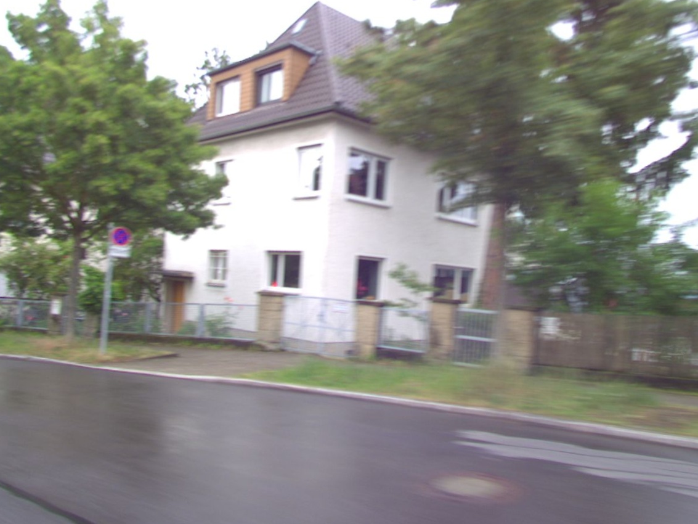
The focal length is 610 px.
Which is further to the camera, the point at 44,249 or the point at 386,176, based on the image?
the point at 44,249

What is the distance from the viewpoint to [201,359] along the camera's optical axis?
50.2 ft

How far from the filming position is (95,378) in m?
11.7

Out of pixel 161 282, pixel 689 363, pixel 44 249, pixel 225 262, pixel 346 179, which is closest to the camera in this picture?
pixel 689 363

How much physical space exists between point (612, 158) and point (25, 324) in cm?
2242

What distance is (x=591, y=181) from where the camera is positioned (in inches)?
372

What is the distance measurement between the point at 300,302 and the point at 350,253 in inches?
79.6

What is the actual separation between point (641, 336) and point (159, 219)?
1099 centimetres

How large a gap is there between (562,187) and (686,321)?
13.3 feet

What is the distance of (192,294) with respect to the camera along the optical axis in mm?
22452

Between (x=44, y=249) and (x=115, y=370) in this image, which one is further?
(x=44, y=249)

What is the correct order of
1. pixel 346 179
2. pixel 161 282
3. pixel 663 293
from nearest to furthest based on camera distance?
pixel 663 293
pixel 346 179
pixel 161 282

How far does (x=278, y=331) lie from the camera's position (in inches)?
641

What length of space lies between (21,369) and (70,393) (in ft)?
7.19

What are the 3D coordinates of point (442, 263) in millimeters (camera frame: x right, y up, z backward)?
(3222, -53, -20900)

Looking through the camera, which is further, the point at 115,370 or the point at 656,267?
the point at 115,370

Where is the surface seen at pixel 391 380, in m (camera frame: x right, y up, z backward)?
(0.69, -1.87, -9.90)

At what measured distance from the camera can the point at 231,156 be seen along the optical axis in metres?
21.0

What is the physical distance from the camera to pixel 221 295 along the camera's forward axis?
2103 centimetres

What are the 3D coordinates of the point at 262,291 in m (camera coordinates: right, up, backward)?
(-2.68, -0.89, -19.37)

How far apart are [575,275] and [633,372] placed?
103 inches

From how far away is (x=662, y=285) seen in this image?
39.4 feet

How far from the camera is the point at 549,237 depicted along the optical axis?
1198 centimetres
